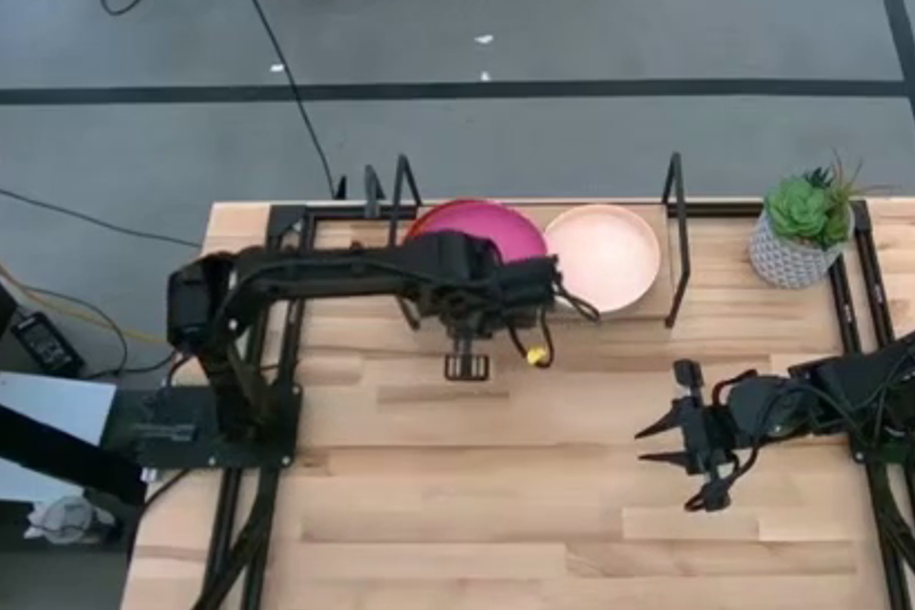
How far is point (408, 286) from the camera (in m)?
0.697
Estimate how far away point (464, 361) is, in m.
0.877
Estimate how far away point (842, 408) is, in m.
0.769
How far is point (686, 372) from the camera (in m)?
0.854
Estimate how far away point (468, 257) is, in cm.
72.6
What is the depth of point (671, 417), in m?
0.865
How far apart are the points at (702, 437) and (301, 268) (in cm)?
45.2
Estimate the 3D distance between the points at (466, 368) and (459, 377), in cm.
1.4
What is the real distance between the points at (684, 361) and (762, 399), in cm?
13.7
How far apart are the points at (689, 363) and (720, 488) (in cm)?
15.0
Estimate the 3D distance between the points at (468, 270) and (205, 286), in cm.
25.8
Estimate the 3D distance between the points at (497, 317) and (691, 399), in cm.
25.4
